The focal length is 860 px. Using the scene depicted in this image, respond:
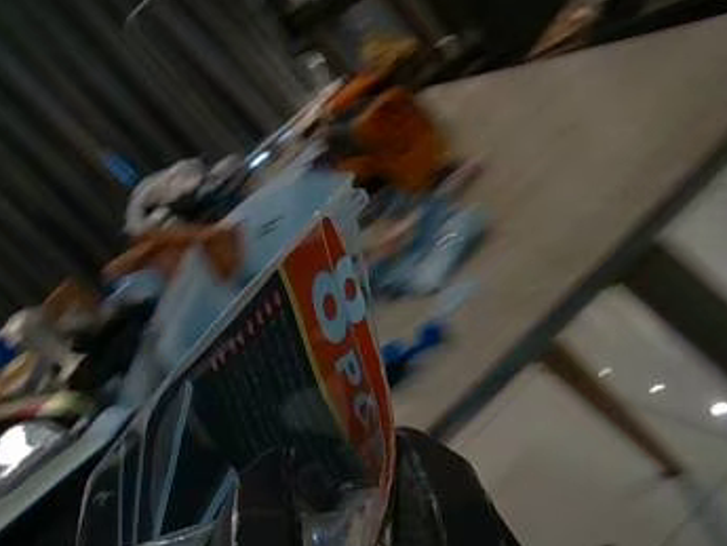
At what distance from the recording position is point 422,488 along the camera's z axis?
9.2 centimetres

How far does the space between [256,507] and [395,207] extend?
828 mm

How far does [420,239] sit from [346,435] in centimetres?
71.3

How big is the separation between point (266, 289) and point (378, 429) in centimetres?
2.4

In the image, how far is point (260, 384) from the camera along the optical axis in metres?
0.120

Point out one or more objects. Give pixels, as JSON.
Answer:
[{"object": "pack", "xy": [234, 452]}]

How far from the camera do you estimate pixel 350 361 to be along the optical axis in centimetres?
11.6

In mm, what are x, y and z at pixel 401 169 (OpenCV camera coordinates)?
(37, -106, 910)

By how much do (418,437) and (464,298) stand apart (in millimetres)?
563

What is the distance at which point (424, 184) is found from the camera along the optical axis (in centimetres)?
92.9

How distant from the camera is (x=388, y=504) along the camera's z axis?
0.333 feet

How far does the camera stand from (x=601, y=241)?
0.614m

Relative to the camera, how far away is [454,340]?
0.611 meters

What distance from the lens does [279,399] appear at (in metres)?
0.119

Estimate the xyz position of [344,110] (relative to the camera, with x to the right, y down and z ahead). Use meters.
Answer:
(-0.022, -0.173, 0.938)
